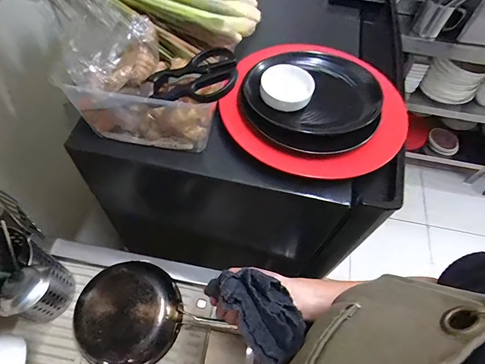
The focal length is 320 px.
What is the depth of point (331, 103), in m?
0.431
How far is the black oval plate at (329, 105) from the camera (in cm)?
45.2
